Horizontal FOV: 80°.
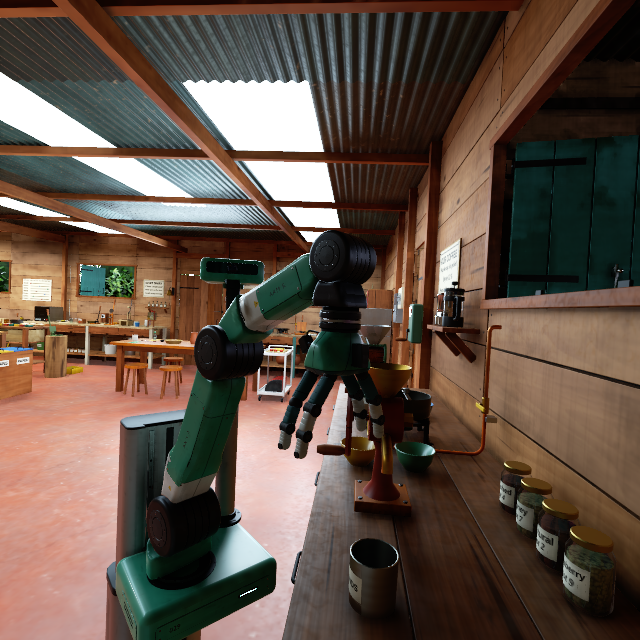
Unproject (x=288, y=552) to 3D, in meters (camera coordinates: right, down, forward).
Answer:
(-0.180, 1.330, 2.170)

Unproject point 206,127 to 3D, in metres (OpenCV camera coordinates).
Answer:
(-0.850, -1.442, 2.841)

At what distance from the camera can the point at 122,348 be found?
5.795 m

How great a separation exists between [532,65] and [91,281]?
993.9 centimetres

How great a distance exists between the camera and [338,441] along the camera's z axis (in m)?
1.551

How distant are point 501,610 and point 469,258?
1582mm

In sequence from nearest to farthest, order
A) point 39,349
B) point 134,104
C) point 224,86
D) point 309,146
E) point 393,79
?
point 393,79 → point 224,86 → point 134,104 → point 309,146 → point 39,349

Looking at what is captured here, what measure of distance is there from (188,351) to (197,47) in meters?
4.437

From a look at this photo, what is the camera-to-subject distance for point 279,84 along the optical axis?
2.216m

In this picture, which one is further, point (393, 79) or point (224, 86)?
point (224, 86)

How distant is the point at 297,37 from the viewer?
1.803 metres

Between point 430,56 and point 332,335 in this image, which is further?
point 430,56

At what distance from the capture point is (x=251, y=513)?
8.401 feet

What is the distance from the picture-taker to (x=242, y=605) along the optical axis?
79.2 centimetres

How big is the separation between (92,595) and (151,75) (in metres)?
2.554

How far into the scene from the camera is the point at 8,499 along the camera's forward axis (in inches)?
102.10

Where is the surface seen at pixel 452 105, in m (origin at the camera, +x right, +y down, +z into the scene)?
(0.805, -1.304, 2.306)

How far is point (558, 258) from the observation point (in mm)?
1540

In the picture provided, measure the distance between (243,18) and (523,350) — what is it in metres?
1.829

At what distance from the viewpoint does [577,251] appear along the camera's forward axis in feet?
4.993

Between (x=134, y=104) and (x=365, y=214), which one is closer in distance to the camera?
(x=134, y=104)

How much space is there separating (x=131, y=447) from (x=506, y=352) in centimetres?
128.1

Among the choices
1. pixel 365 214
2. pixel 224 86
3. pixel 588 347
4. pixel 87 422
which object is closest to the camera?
pixel 588 347
